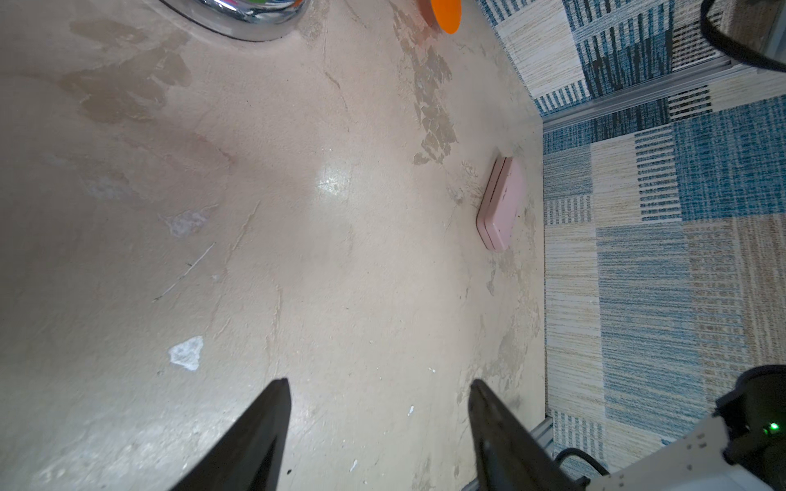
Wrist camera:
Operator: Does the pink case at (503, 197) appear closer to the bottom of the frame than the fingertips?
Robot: No.
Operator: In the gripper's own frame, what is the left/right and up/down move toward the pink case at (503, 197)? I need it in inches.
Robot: Move the gripper 7.7 in to the right and 2.1 in down.
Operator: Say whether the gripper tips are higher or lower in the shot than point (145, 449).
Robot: In the shot, the gripper tips appear higher than point (145, 449).
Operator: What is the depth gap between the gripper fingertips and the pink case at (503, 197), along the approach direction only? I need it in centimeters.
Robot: That'd be 35.4 cm.
